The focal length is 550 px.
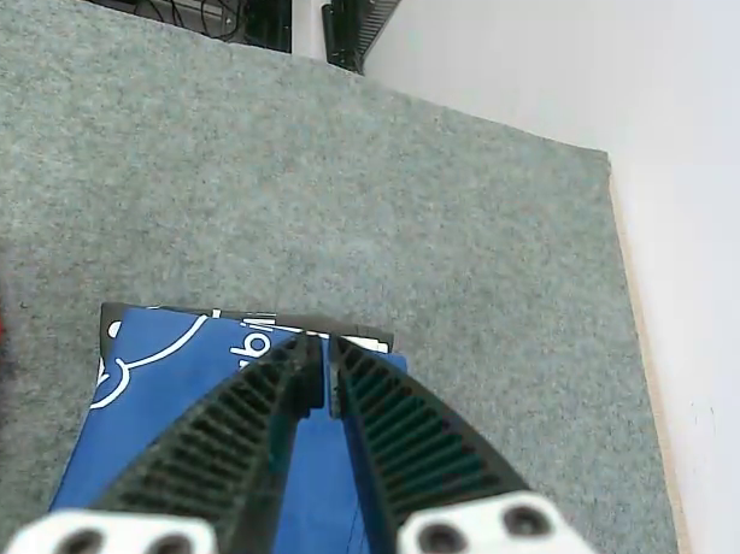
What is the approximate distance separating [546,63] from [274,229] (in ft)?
1.42

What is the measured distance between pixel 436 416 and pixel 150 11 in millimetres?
1365

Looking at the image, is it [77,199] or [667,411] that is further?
[667,411]

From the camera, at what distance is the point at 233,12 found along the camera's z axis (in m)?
1.29

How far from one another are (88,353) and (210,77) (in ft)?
0.69

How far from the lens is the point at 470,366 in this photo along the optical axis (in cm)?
40.6

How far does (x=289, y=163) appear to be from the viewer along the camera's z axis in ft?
1.30

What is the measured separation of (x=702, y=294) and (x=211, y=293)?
0.38 m

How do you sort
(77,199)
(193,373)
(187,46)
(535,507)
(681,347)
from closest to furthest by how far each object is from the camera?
(535,507)
(193,373)
(77,199)
(187,46)
(681,347)

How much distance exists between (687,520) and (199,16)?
4.316 ft

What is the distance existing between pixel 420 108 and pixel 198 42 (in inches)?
7.23

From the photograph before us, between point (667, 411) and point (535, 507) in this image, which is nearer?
point (535, 507)

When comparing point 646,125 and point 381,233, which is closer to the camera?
point 381,233

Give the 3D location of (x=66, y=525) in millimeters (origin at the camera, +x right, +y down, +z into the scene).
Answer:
(-41, 34, 73)

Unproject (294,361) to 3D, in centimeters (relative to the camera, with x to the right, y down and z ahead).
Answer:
(-1.7, 1.9, 12.3)

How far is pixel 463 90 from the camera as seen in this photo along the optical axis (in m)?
0.78

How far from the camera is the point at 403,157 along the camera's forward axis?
0.44m

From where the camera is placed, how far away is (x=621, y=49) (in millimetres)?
548

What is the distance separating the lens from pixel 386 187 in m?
0.43

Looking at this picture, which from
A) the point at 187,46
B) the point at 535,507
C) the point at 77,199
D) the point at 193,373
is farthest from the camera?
the point at 187,46

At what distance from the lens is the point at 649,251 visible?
19.46 inches

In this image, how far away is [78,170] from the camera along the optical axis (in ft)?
1.10

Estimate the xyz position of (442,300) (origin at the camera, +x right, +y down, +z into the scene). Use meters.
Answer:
(0.055, 0.018, 0.416)
